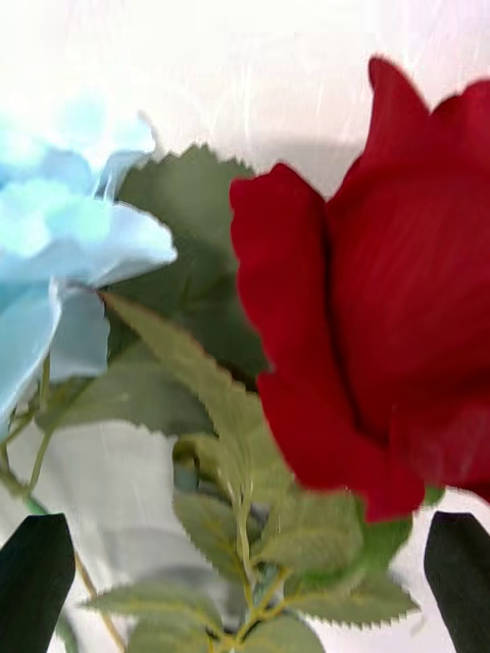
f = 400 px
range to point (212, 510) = 5.5 inches
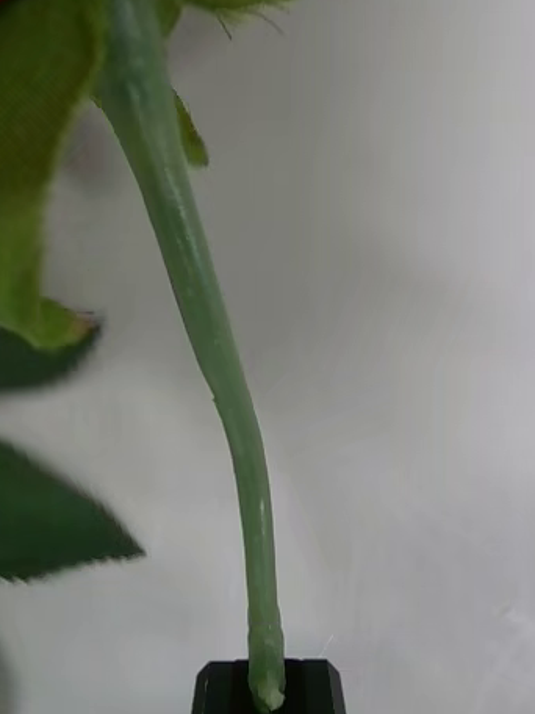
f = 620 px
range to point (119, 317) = 4.7 inches
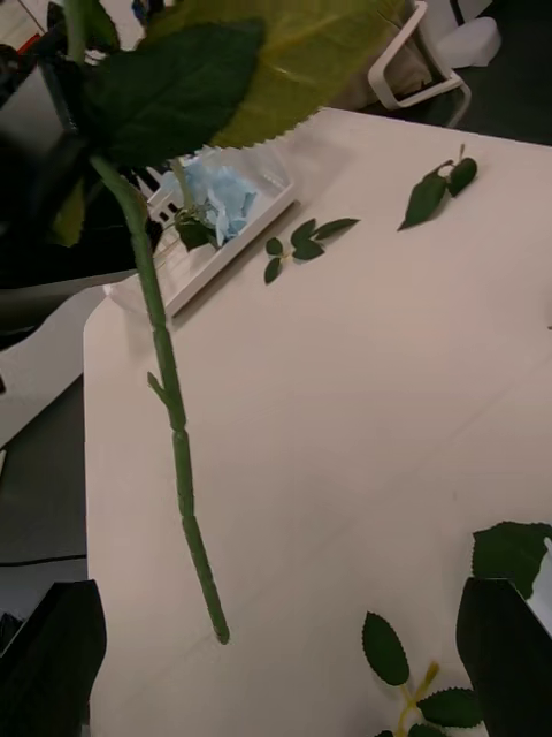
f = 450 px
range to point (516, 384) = 14.1 inches
